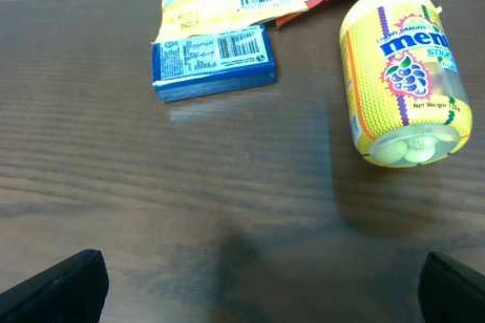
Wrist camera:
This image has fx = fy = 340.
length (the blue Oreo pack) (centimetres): 7.6
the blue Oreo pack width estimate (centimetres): 3.9
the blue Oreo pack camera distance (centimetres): 21.4
